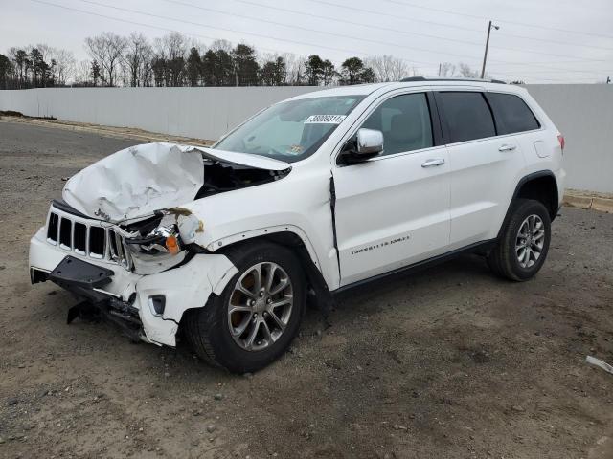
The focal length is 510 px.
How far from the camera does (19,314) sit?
3936 millimetres

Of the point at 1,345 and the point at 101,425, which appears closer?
the point at 101,425

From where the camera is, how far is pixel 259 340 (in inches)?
130

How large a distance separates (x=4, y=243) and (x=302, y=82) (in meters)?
43.1

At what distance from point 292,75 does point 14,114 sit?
24932mm

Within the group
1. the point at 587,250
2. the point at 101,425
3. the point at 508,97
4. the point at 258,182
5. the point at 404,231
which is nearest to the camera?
the point at 101,425

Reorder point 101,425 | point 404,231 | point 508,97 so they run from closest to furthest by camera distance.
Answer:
point 101,425, point 404,231, point 508,97

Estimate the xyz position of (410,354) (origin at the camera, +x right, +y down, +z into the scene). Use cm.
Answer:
(74, 89, 362)

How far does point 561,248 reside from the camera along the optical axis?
6574mm

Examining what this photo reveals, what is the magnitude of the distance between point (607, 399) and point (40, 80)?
84.4m

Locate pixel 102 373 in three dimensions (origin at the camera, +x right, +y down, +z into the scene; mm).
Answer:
(-1278, 905, 3197)

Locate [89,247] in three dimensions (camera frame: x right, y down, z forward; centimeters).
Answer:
(-141, 12, 331)

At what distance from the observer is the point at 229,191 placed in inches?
123

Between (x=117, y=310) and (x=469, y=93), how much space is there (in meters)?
3.57

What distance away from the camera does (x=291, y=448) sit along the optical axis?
2600 mm

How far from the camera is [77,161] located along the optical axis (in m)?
13.2

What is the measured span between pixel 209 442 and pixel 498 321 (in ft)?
8.72

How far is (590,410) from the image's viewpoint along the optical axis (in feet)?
9.86

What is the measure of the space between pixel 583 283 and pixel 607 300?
47 cm

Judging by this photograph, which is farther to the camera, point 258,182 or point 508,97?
point 508,97

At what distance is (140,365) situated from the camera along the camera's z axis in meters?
3.32

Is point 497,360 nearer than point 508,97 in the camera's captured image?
Yes

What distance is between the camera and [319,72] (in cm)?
4950
